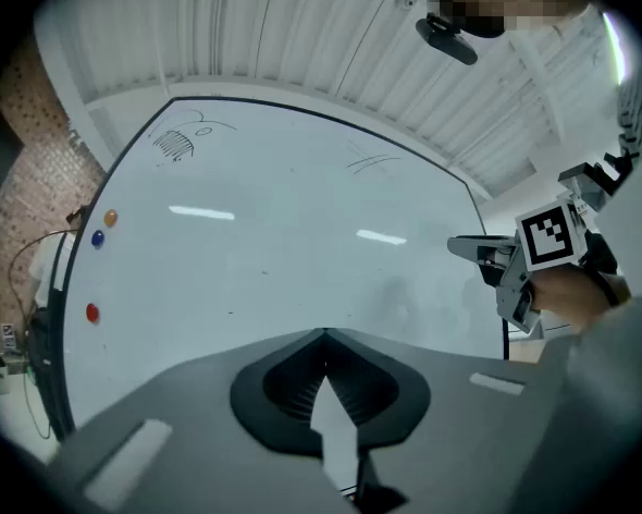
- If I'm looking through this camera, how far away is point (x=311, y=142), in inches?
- About 14.1 in.
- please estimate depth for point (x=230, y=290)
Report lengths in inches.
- About 8.7 in.
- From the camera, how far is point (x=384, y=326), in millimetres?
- About 267 mm.
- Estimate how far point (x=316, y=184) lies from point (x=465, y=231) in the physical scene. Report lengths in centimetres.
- About 53.4 cm.
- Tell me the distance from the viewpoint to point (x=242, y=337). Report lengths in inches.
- About 8.1 in.
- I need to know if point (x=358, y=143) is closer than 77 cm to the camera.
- Yes.
